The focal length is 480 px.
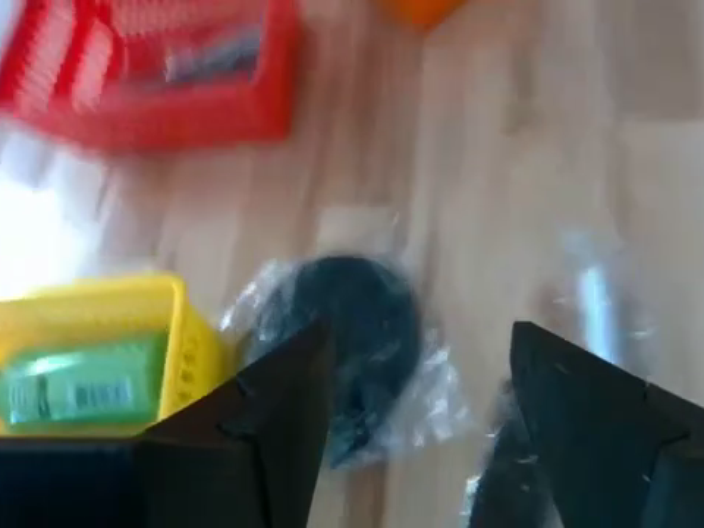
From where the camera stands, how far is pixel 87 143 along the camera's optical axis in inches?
10.32

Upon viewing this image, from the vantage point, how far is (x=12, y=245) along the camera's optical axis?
0.269 meters

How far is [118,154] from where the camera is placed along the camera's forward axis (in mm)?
270

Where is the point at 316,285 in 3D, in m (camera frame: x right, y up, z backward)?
(-0.015, -0.009, -0.206)

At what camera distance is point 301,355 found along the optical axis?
8.5 cm

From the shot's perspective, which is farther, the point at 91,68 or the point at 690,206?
the point at 91,68

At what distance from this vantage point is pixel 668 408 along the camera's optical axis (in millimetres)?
64

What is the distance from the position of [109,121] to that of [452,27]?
0.177 metres

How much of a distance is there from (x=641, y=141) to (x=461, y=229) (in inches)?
3.30

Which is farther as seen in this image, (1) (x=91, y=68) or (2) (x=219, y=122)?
(1) (x=91, y=68)

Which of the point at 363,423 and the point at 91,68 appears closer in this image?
the point at 363,423

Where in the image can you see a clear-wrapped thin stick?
[590, 307]

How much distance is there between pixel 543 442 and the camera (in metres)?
0.085

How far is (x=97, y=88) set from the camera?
288 mm

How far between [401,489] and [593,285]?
0.106 m

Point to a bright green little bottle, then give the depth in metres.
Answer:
(69, 395), 0.195 metres

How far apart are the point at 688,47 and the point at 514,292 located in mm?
136

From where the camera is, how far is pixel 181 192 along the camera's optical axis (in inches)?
9.81

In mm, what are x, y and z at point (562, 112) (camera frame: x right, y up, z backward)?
(94, 67, -206)

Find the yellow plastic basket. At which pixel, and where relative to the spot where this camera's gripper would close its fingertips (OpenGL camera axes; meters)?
[69, 307], offset (-0.124, 0.003, -0.078)
